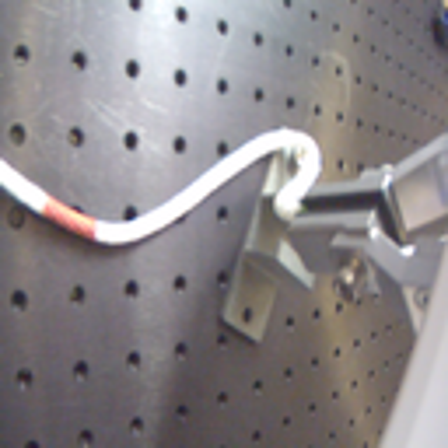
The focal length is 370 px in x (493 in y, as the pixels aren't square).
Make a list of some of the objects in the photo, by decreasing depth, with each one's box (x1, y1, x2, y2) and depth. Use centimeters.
1. white rope: [0, 130, 322, 245], 20.9 cm
2. metal bracket: [224, 154, 315, 343], 18.3 cm

